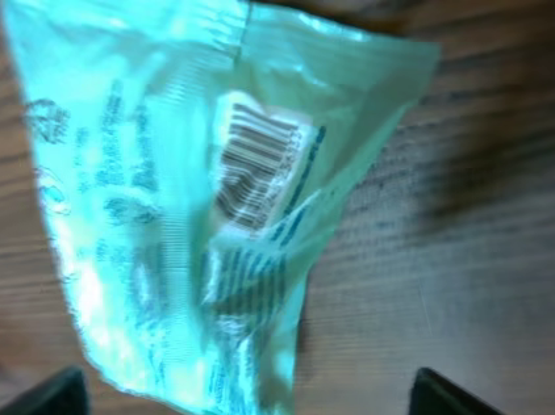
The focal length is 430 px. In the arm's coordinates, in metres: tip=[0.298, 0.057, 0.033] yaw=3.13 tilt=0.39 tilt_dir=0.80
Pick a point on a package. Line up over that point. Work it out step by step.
Package: at (216, 107)
Going straight down, the gripper lands at: (284, 264)
Offset right in the picture: about -0.014 m
Offset up in the picture: about 0.053 m
Picture right, in the arm's axes = (cos(yaw), sin(yaw)) = (cos(3.13), sin(3.13)) = (-1.000, 0.012)
Picture up, in the arm's axes = (-sin(yaw), cos(yaw)) = (-0.012, -1.000)
Move = offset right * picture right + offset up * picture up = -0.014 * (-1.000, 0.012) + 0.053 * (-0.012, -1.000) = (0.013, -0.053) m
New position = tip + move = (0.298, 0.057) + (0.013, -0.053) = (0.311, 0.004) m
Distance to move = sqrt(0.013^2 + (-0.053)^2) = 0.055 m
Already lined up (within 0.02 m)? 0.055 >= 0.02, so no
